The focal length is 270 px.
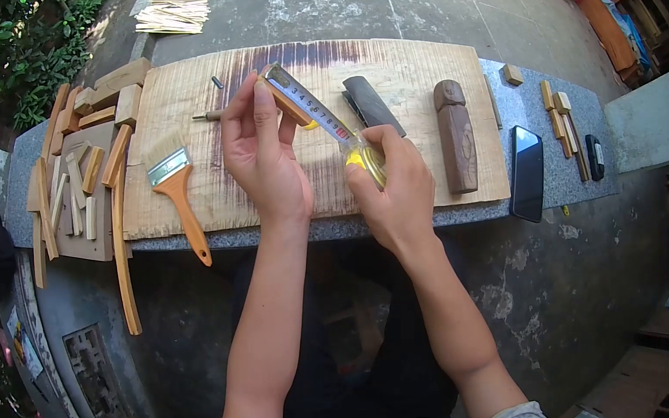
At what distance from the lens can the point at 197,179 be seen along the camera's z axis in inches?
12.37

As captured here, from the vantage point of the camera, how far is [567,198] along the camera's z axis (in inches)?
15.29

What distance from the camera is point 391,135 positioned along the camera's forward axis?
0.873 feet

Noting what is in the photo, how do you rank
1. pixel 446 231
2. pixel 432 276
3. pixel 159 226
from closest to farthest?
pixel 432 276
pixel 159 226
pixel 446 231

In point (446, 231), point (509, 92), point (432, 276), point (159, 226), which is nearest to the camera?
point (432, 276)

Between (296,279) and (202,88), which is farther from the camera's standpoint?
(202,88)

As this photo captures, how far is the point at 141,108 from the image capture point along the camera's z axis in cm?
31.7

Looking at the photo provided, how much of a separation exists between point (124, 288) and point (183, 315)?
0.733 meters

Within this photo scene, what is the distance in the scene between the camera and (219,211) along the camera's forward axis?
0.311 m

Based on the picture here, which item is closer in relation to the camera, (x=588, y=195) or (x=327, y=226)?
(x=327, y=226)

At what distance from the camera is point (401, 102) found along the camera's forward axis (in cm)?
34.9

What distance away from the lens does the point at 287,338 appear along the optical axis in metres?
0.270

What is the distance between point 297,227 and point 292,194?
3.5 cm

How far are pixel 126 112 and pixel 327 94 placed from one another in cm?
31.3

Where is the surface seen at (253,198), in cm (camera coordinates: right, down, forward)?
(-7.6, -1.0, 24.4)

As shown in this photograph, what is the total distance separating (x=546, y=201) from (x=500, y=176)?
145mm

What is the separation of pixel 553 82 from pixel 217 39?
173.1 centimetres

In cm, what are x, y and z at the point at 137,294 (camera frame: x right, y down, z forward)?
(-83.7, 37.3, 86.8)

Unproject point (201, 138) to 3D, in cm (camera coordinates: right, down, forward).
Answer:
(-18.1, -9.4, 32.1)

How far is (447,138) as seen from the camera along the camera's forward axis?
323mm

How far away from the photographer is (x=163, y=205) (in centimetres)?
30.7

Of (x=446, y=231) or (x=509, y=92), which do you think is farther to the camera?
(x=446, y=231)

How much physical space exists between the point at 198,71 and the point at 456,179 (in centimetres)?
40.1
